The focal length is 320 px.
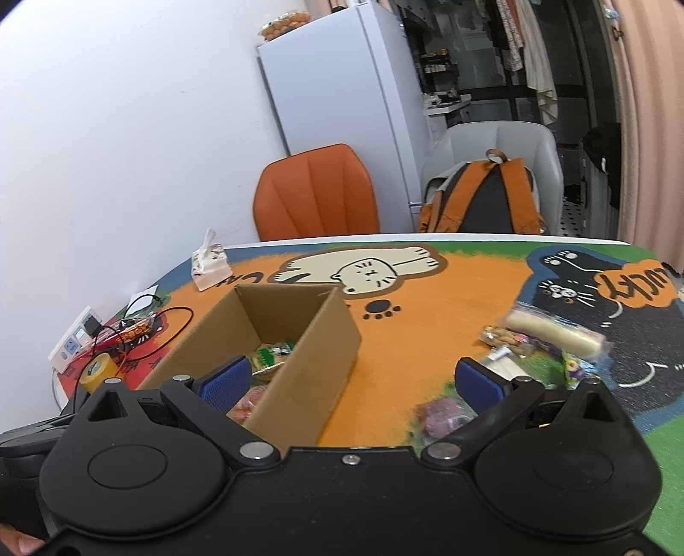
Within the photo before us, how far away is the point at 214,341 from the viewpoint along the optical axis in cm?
35.9

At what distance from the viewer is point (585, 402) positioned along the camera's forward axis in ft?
0.220

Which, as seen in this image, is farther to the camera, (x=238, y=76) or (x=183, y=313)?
(x=238, y=76)

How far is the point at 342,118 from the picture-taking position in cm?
113.2

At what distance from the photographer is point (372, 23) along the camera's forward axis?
872mm

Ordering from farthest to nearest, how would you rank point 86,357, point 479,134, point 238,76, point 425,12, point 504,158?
point 425,12
point 238,76
point 479,134
point 504,158
point 86,357

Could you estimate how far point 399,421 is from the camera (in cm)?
28.7

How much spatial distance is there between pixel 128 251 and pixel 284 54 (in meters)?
0.960

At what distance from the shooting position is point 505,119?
259.9cm

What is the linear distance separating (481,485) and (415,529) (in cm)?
1.5

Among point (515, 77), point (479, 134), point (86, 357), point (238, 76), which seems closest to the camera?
point (86, 357)

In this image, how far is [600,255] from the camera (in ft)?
1.323

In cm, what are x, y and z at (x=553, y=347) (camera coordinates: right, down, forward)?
(21.7, 7.0, 28.7)

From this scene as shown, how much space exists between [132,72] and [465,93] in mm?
2938

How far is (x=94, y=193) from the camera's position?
655mm

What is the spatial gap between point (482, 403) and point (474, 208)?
77.8 cm

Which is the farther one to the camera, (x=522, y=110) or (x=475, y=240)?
(x=522, y=110)

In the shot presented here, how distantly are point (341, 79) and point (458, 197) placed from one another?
66.8cm

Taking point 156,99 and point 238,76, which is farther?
point 238,76

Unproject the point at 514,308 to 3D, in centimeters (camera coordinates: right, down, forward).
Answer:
(18.8, 3.0, 33.1)

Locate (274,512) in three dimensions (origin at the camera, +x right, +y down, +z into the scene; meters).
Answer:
(-0.012, 0.037, 0.041)

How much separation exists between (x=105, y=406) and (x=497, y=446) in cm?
10.1

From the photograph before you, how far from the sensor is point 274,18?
112.8 cm
